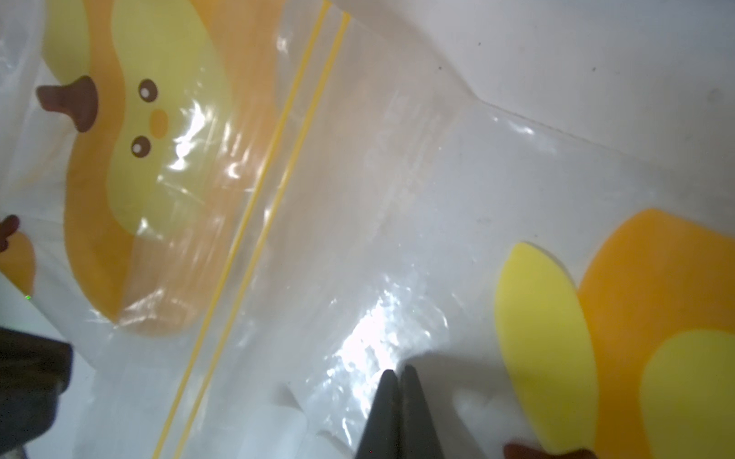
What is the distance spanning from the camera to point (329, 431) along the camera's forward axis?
112 mm

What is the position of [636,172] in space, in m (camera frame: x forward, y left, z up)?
(0.078, -0.075, 0.015)

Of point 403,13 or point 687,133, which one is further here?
point 403,13

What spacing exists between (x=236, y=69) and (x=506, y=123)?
0.09 meters

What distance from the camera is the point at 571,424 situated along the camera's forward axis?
8.2 centimetres

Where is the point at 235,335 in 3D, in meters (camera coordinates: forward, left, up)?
(0.126, 0.051, -0.038)

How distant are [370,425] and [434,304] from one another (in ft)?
0.12

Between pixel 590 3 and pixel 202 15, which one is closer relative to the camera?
pixel 590 3

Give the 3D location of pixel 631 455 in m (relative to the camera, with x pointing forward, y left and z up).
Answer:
(0.077, -0.069, -0.055)

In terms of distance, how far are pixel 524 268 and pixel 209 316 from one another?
0.388 ft

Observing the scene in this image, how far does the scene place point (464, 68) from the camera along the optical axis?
0.320 feet

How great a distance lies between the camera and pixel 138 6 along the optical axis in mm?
115

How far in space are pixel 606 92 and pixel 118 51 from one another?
173 millimetres

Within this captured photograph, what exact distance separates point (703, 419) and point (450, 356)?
2.46 inches

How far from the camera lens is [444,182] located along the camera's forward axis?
0.321 feet

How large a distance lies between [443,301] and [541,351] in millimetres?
30

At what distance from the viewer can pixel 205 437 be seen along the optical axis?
0.432ft

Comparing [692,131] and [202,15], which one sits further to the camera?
[202,15]

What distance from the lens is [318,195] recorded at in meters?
0.11

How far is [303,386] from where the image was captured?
0.12m

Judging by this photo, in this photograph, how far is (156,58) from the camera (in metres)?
0.12
